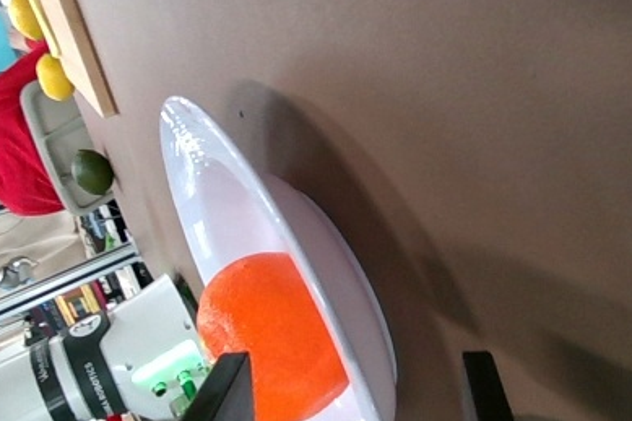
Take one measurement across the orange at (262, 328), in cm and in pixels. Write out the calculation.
Physical span ~ 6.9 cm
Opposite edges: (229, 265), (310, 417)
Span in the image = sqrt((310 - 229)**2 + (417 - 265)**2) = 172 px
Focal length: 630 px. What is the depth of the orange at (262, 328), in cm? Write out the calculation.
Depth = focal length * physical span / span in the image = 630 * 6.9 / 172 = 25.3 cm
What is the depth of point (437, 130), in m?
0.167
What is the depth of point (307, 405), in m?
0.244
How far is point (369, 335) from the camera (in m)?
0.216
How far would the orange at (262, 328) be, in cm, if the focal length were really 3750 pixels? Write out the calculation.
Depth = focal length * physical span / span in the image = 3750 * 6.9 / 172 = 150.4 cm
